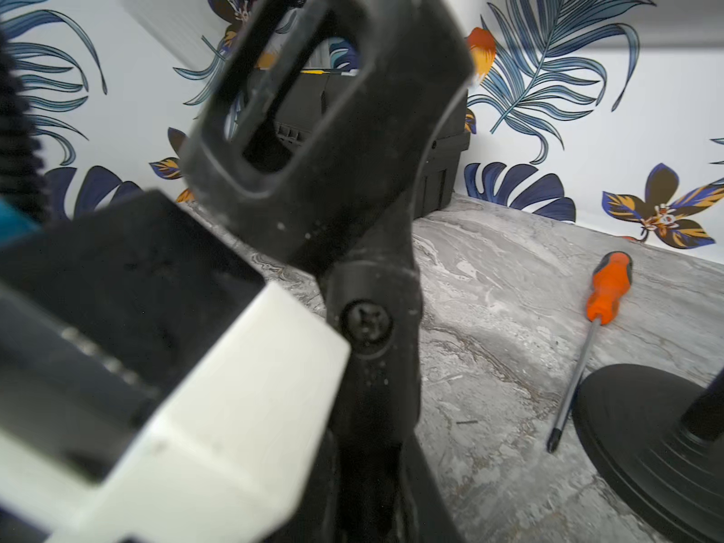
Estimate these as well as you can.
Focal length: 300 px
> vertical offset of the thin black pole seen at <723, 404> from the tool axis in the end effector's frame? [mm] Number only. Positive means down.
52
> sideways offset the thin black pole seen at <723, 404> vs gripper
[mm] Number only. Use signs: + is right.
196
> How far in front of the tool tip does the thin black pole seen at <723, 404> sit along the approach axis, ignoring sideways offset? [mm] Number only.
59
